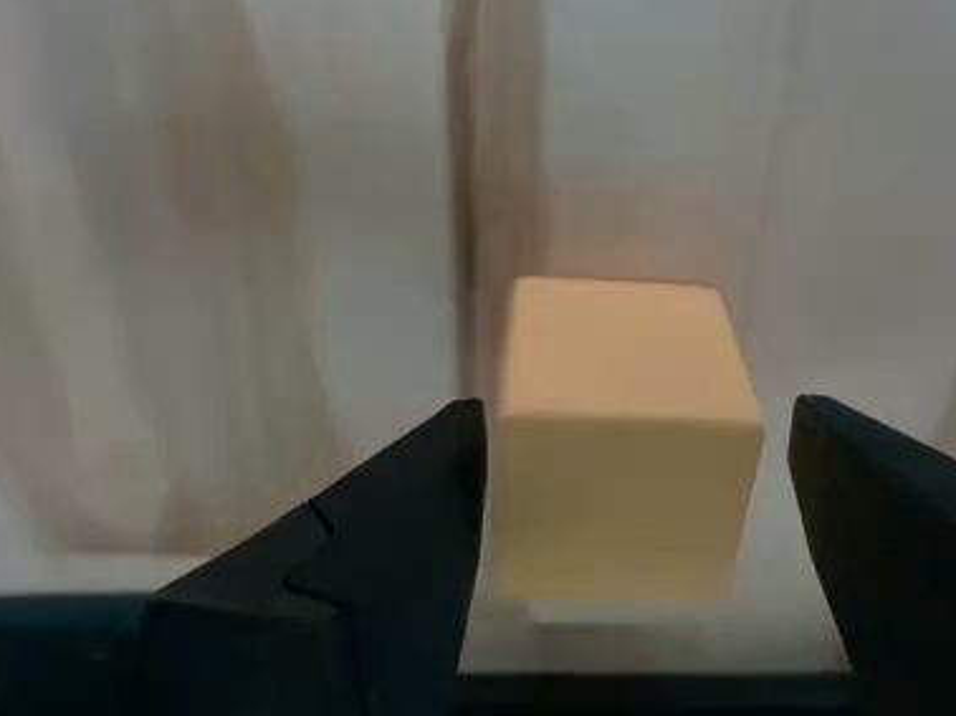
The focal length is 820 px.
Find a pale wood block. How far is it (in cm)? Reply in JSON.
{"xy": [631, 413], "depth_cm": 9.5}
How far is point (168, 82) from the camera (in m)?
0.101
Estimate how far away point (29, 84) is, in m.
0.101
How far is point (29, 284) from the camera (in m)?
0.115
